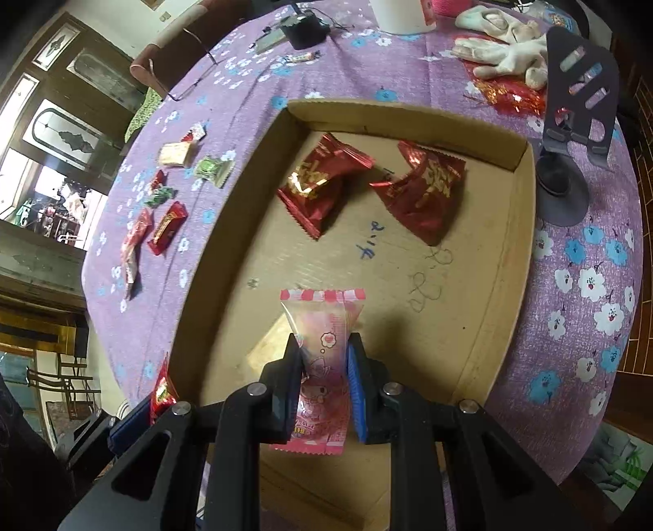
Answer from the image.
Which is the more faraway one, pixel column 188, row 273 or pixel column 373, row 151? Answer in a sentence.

Pixel column 188, row 273, it's more distant.

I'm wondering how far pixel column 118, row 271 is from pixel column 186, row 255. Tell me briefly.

Close to 20.7 centimeters.

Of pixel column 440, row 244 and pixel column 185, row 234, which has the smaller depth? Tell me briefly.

Closer: pixel column 440, row 244

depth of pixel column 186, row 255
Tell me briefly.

Somewhere near 24.9 centimeters.

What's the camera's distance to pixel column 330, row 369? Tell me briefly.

Roughly 11.2 centimeters.

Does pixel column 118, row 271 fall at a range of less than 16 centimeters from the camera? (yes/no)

No.

